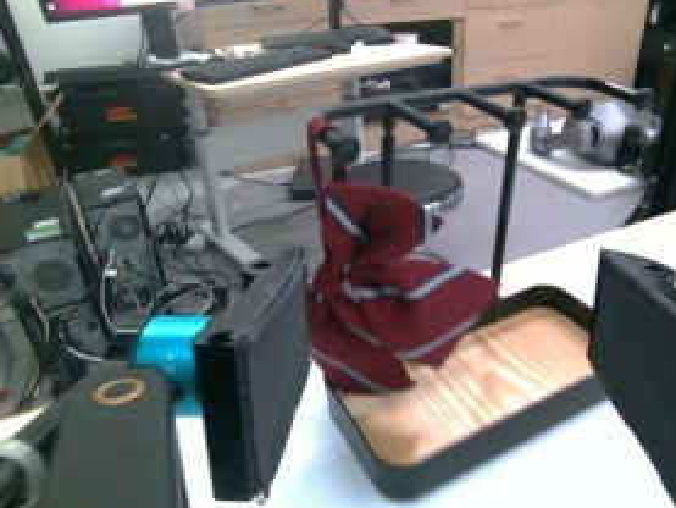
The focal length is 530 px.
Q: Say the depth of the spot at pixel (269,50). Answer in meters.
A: 1.67
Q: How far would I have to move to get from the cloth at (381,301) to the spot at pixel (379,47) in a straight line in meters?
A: 1.58
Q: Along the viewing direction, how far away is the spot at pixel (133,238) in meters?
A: 1.57
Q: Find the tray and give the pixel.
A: (457,450)
